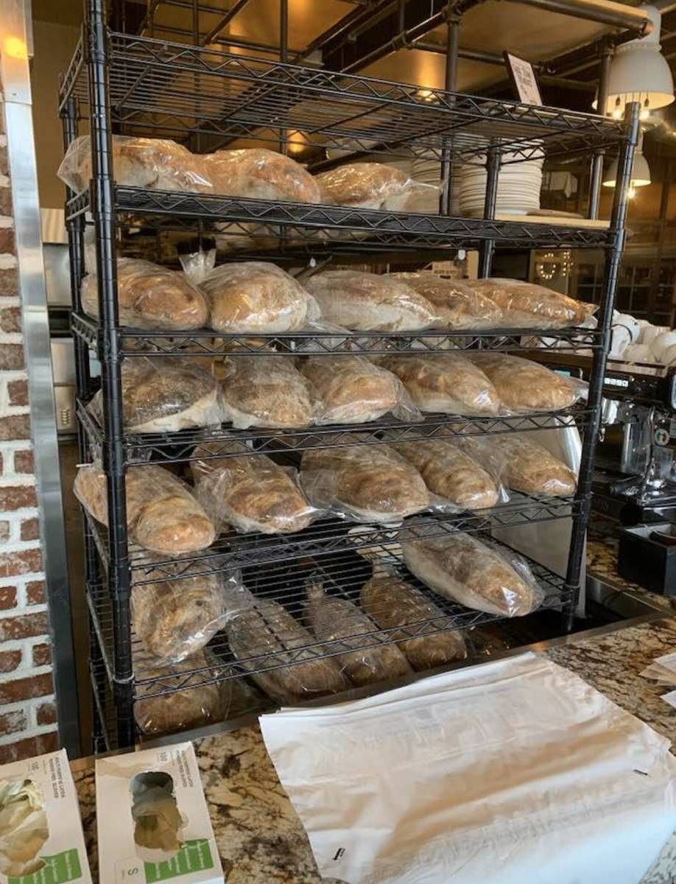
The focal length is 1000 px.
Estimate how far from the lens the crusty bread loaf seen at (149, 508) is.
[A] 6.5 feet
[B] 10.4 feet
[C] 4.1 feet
A
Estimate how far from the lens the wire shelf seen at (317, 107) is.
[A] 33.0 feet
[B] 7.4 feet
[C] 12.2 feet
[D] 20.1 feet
B
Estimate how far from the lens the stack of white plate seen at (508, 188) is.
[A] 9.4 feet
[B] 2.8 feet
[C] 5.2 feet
A
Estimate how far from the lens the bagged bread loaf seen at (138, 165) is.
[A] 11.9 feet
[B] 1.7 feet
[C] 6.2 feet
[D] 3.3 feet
C
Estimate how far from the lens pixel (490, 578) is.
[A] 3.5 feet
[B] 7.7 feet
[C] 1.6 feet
B
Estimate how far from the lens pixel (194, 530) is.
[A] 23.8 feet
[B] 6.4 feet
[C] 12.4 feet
B
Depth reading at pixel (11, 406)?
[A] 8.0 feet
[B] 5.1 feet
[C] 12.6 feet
A
